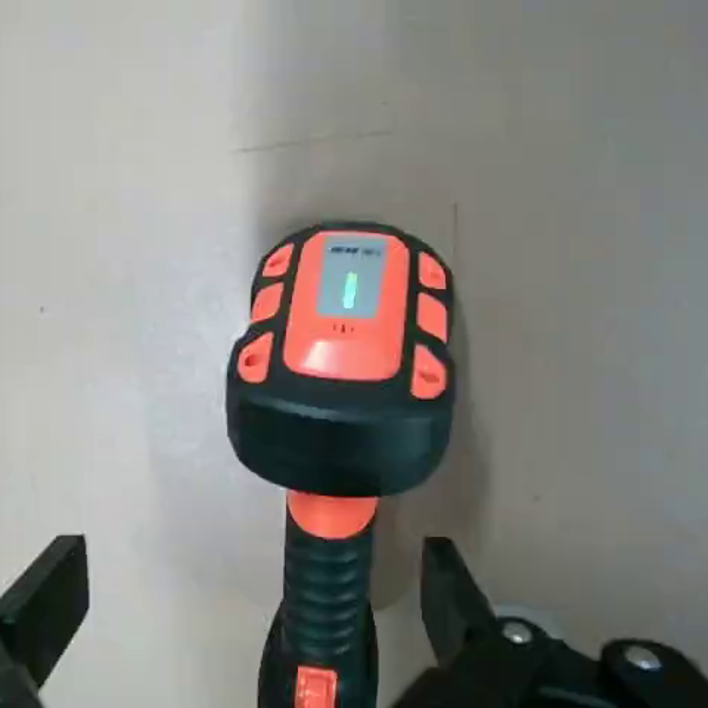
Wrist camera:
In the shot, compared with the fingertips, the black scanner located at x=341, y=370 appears higher.
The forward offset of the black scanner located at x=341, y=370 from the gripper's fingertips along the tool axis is 8 mm.
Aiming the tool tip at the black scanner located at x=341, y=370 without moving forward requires 23 mm right and 48 mm up.
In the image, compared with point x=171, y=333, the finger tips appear lower.
